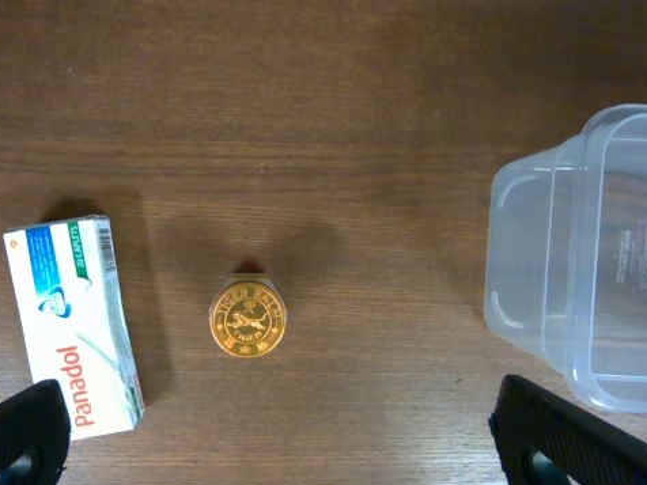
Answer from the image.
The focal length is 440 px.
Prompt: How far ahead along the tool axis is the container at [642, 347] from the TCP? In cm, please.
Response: About 16.5 centimetres.

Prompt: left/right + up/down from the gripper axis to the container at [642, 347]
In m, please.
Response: Go 0.241 metres right and 0.119 metres down.

